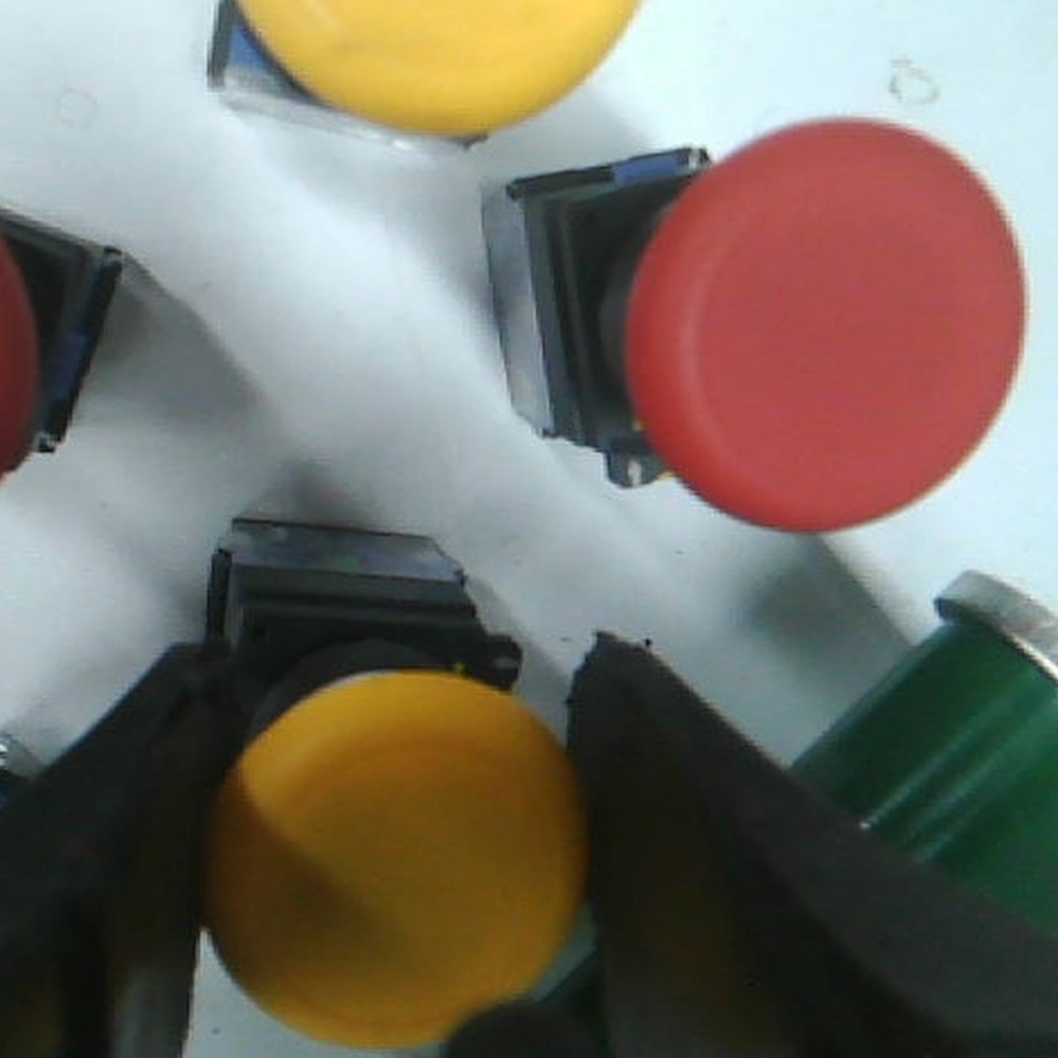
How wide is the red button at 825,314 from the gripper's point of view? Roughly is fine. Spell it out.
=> four centimetres
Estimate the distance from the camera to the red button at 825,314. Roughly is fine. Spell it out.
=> ten centimetres
